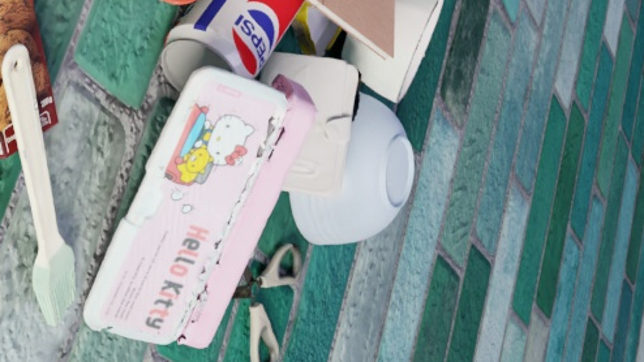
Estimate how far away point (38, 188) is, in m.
0.71
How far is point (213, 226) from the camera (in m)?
0.79
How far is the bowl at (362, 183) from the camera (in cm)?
109.2
